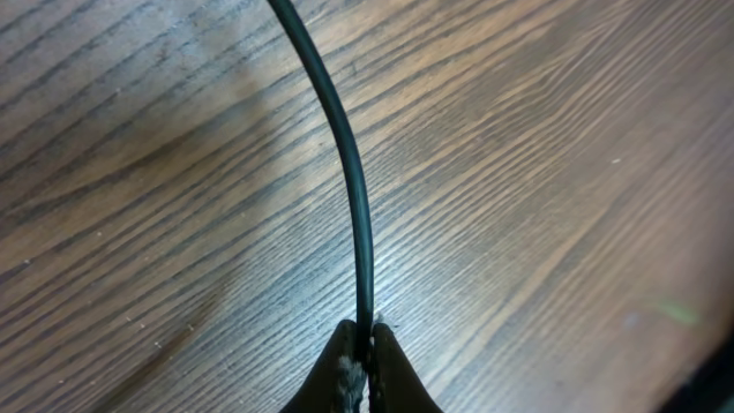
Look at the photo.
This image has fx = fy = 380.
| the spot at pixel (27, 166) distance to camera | 11 cm |
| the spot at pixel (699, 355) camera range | 30 cm |
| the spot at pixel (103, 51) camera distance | 11 cm |
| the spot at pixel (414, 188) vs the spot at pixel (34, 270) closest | the spot at pixel (34, 270) |
